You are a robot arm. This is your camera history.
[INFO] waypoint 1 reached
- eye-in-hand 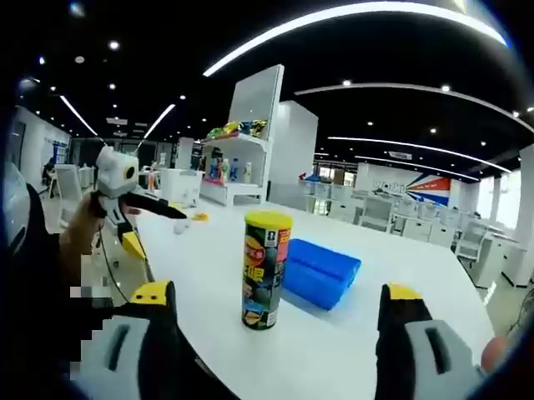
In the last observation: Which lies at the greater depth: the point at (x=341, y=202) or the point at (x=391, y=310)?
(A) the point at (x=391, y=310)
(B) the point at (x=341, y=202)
B
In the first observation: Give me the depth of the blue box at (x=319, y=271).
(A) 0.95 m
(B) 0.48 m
B
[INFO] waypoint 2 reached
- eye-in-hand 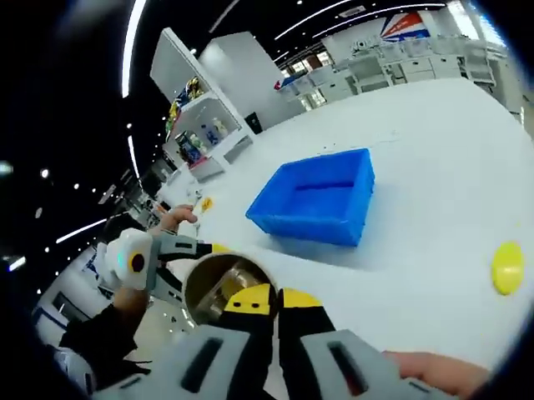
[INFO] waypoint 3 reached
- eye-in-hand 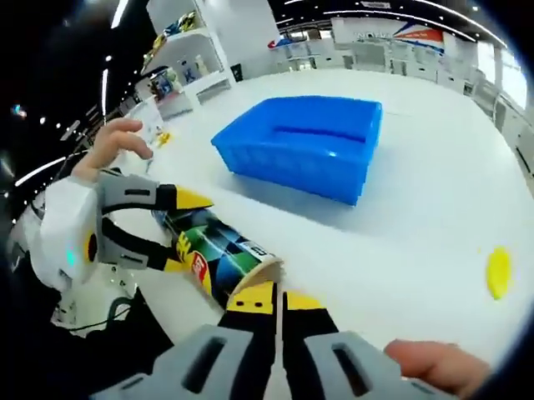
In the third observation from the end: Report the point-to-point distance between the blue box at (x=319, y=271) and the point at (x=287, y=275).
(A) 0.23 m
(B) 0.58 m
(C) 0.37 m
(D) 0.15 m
D
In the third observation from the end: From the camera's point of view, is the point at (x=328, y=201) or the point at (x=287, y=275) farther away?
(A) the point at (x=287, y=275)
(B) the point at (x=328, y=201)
B
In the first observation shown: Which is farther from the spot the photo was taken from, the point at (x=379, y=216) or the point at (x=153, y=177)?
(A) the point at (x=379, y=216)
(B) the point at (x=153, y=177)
A
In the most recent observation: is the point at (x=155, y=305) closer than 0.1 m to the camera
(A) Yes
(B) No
B
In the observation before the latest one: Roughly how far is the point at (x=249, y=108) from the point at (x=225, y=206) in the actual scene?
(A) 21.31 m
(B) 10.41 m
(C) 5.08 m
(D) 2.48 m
D
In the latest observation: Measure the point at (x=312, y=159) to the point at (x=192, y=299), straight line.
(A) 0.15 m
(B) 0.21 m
B
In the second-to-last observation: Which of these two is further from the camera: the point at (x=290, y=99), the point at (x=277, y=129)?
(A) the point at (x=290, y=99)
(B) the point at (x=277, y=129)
A
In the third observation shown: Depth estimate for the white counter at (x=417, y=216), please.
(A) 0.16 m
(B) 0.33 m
A
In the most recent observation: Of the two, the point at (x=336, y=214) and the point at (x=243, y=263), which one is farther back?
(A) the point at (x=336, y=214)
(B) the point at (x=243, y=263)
A
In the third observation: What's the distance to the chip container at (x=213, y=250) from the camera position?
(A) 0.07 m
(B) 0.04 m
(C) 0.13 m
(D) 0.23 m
C
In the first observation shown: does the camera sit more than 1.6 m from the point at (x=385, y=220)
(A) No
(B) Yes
B
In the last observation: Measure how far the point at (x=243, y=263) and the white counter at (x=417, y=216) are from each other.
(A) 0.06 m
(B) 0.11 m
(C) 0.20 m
C
